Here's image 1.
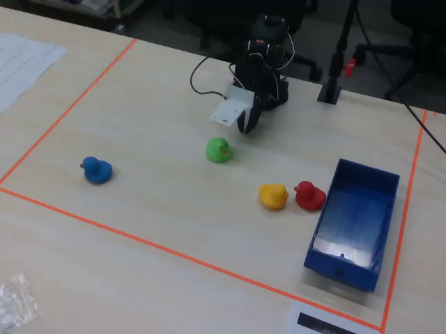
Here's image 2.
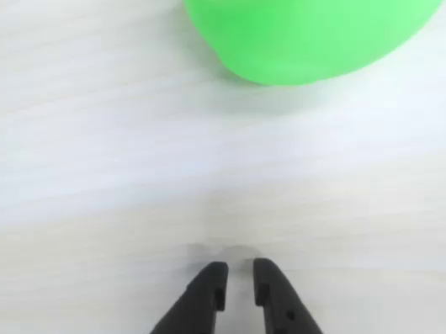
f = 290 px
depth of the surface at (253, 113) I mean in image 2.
12.3 cm
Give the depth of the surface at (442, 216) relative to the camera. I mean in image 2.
11.4 cm
